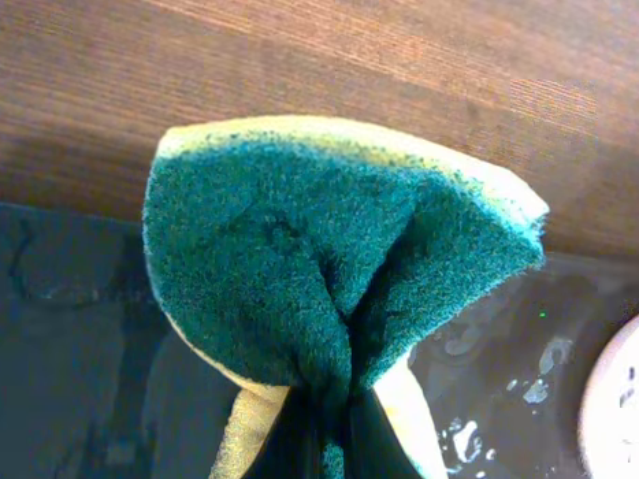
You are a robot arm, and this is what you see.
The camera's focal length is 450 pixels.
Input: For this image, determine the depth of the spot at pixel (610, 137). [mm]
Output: 342 millimeters.
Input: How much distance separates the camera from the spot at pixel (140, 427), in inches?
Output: 10.1 inches.
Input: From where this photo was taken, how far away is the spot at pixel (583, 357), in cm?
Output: 35.1 centimeters.
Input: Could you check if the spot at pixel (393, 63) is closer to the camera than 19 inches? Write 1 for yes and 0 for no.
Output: 1
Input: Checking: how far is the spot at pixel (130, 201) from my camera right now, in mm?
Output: 245 millimeters.
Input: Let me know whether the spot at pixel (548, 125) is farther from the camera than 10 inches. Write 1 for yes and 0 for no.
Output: 1
